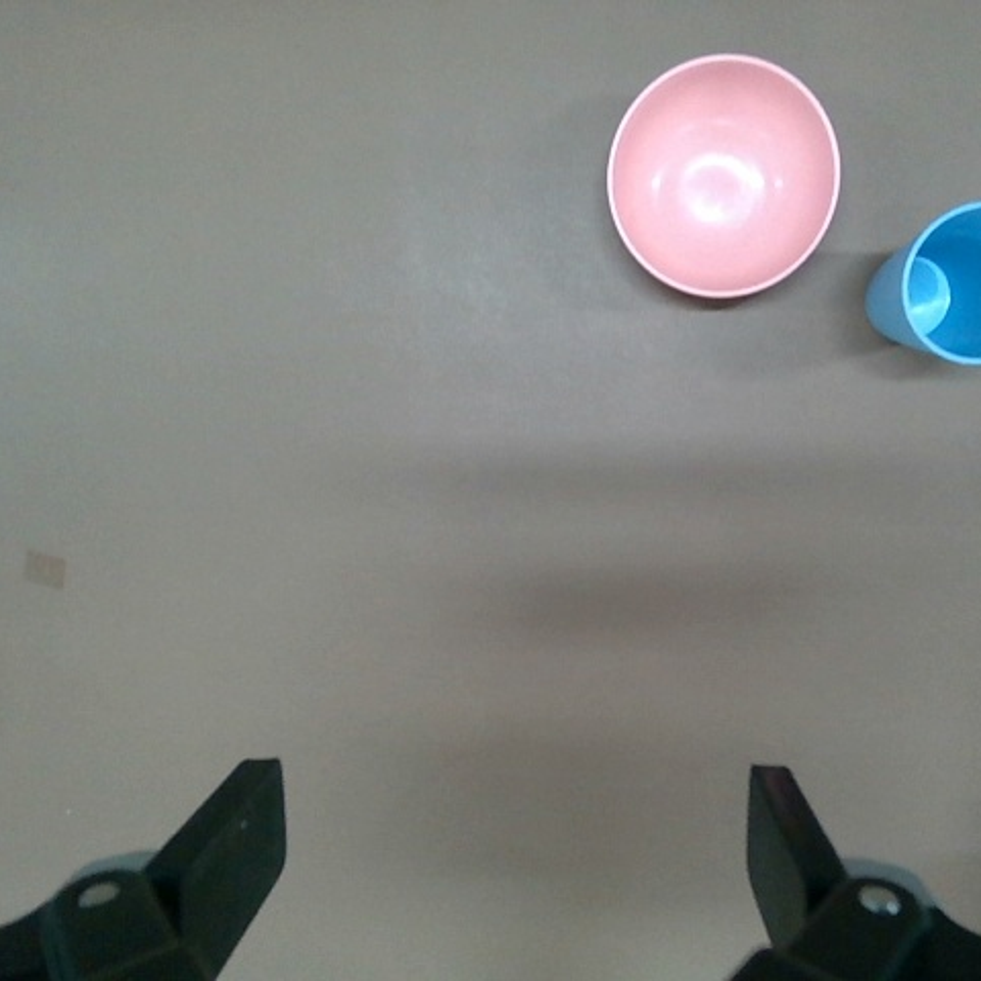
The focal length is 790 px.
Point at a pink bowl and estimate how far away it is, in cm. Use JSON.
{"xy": [722, 172], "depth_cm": 49.5}
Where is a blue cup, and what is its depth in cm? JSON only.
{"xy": [967, 295], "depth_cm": 49.0}
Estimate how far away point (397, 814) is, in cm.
59.5
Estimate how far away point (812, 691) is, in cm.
56.6
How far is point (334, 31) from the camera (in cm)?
50.3
